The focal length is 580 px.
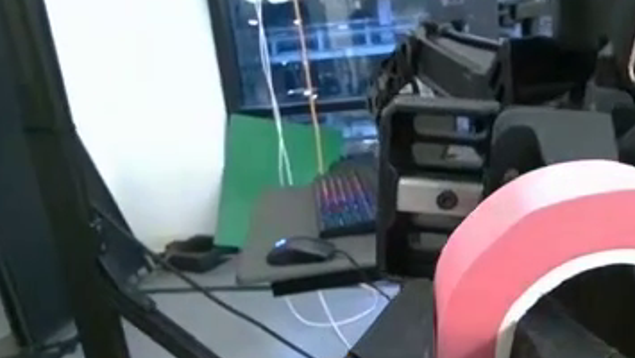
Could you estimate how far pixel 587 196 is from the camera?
0.254ft

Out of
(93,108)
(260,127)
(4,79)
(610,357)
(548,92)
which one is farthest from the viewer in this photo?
(260,127)

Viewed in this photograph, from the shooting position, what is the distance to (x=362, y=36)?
3.601m

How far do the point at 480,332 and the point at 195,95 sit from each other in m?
3.785

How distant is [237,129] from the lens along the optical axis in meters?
3.767

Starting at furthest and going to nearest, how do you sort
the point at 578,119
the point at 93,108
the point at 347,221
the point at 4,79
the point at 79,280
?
the point at 93,108 → the point at 4,79 → the point at 347,221 → the point at 79,280 → the point at 578,119

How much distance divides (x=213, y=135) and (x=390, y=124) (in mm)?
3743

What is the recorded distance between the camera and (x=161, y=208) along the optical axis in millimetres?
3721

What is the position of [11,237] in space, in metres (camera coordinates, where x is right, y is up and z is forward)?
(-1.304, -0.258, 2.739)

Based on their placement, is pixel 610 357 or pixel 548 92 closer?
pixel 610 357

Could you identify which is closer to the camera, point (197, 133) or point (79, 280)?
point (79, 280)

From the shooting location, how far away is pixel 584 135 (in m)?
0.138

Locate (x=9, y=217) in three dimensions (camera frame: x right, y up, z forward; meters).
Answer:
(-1.312, -0.172, 2.744)

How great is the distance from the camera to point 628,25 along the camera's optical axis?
156mm

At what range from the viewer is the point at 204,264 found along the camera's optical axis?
356.1 cm

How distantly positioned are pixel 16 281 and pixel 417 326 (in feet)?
9.829

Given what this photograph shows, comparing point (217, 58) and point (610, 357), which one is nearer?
point (610, 357)

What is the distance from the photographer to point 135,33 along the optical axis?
3501mm

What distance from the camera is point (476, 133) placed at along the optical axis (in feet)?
0.551

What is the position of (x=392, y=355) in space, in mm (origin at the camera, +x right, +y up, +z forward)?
(10, -23, 72)

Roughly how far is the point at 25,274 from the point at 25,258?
0.235ft

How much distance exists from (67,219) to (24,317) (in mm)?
2436

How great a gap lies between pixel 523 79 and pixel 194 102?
361.3 centimetres
